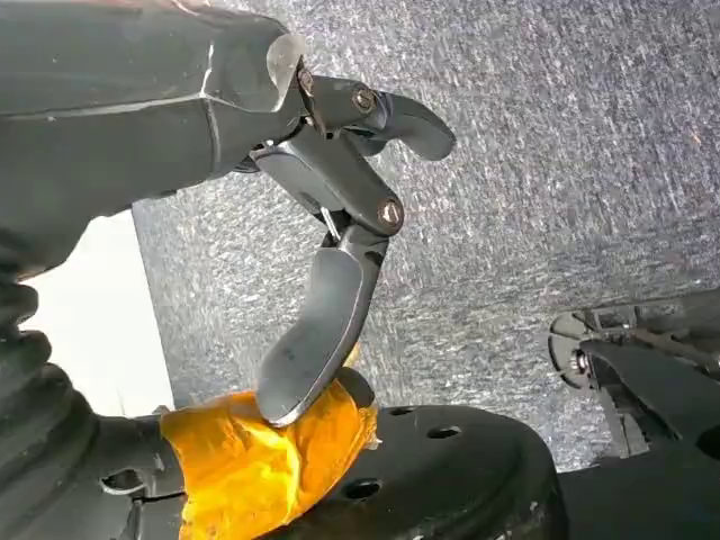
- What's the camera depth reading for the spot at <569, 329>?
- 587 mm
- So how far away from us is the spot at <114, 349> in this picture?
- 1163 mm
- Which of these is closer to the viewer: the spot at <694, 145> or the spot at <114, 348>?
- The spot at <694, 145>
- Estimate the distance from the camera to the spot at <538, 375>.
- 635 mm
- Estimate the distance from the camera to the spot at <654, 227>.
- 521 mm
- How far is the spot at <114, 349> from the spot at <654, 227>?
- 1141 mm
